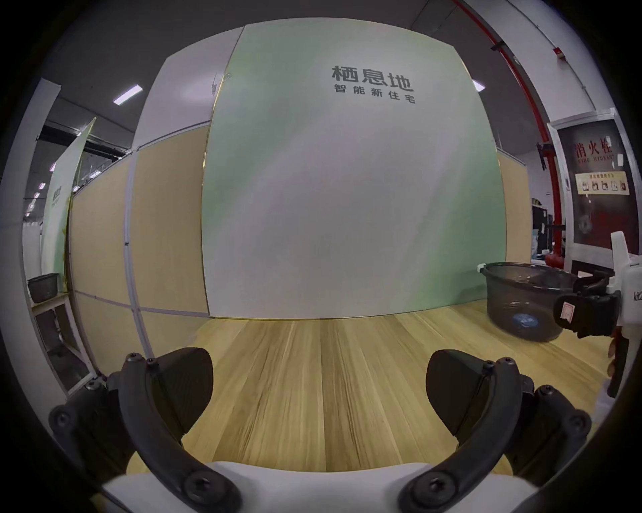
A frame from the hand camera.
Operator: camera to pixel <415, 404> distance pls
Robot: I'd estimate 21.2 cm.
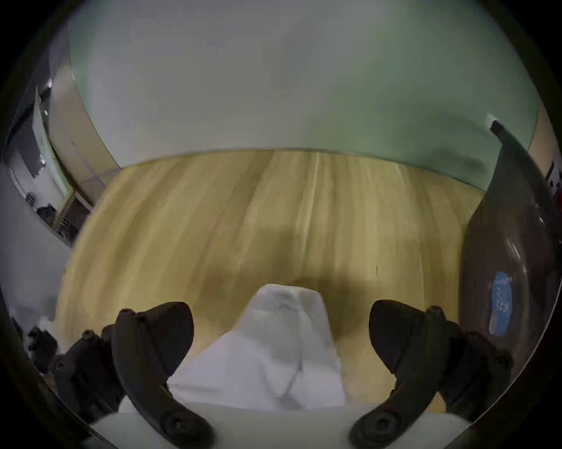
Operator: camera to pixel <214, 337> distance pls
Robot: I'd estimate 12.0 cm.
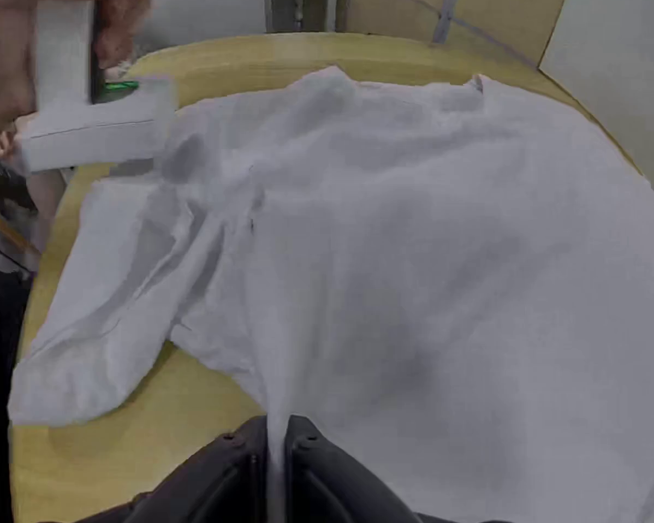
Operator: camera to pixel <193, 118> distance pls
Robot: I'd estimate 19.8 cm.
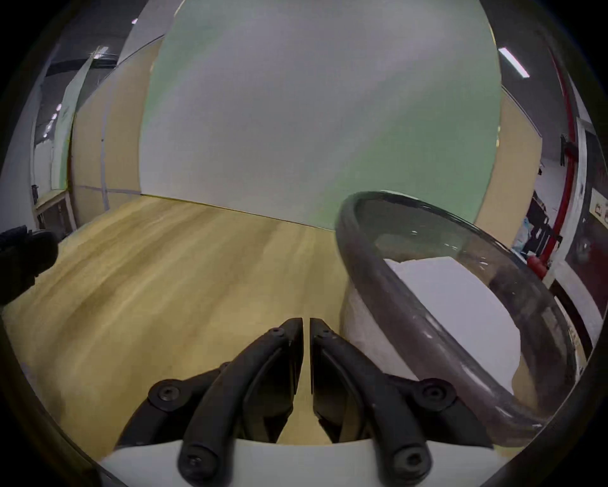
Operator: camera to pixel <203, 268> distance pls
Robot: I'd estimate 25.9 cm.
